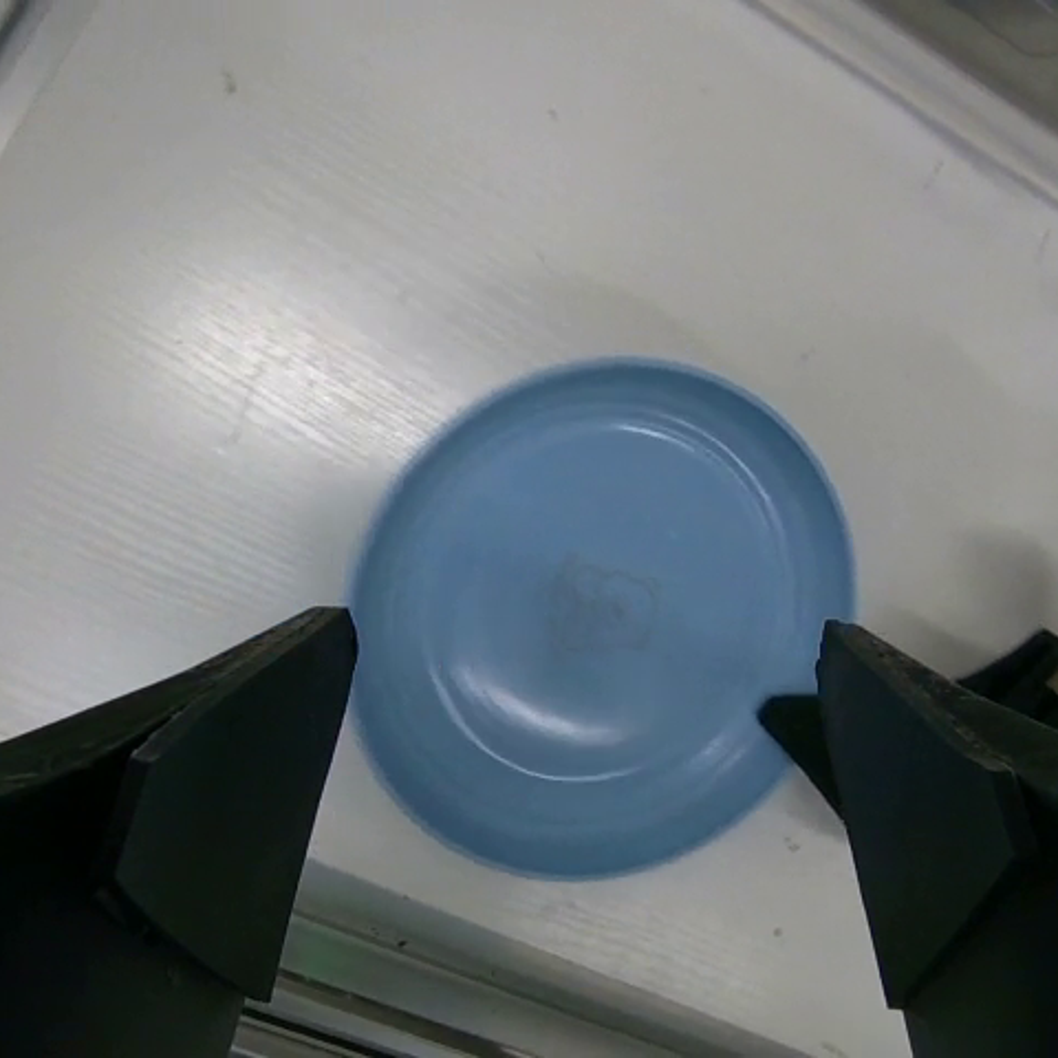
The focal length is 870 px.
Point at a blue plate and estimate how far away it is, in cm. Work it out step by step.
Position in the image: (607, 563)
Edges: (486, 860), (698, 372)
Apparent span = √((698 − 486)² + (860 − 372)²) = 532 px
Actual span ≈ 20.0 cm
Distance = focal length × actual span ÷ apparent span = 870 × 20.0 ÷ 532 = 32.7 cm
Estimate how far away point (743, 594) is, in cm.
34.8
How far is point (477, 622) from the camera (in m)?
0.332
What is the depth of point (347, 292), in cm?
31.7
